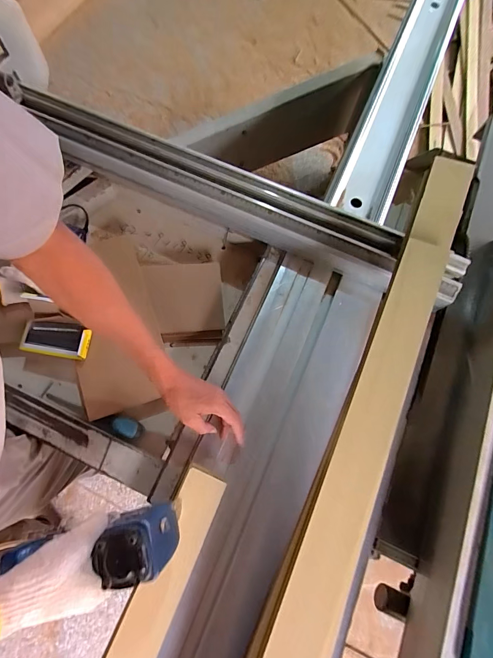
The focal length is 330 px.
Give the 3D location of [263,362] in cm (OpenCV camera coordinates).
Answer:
(2.7, 6.2, 61.7)

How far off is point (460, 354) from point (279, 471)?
1.373ft

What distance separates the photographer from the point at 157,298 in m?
0.691

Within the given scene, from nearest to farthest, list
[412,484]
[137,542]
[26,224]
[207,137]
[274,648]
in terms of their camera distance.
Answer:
[26,224], [137,542], [274,648], [412,484], [207,137]

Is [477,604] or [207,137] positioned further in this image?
[207,137]

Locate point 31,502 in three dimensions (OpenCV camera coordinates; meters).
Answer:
(-0.431, 0.344, 0.616)

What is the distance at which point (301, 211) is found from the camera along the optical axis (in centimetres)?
64.6

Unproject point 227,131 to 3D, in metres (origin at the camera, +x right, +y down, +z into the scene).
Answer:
(-0.081, -0.757, 1.265)

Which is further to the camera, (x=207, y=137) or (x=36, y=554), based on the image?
(x=207, y=137)

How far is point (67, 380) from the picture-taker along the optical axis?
63.0 centimetres

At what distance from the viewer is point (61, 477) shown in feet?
2.371

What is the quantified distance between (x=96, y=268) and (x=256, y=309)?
12.75 inches

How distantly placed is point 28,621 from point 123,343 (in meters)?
0.300

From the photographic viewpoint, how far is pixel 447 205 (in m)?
0.564

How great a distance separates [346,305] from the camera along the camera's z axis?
66.1 centimetres

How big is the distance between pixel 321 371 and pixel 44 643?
1355mm

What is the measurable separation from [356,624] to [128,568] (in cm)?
135.1

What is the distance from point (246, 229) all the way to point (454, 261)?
39.0cm

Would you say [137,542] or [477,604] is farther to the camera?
[477,604]

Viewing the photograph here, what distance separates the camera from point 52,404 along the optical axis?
1.966 ft

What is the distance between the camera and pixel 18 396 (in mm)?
576

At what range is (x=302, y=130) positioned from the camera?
4.594ft

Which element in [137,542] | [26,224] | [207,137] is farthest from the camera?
[207,137]
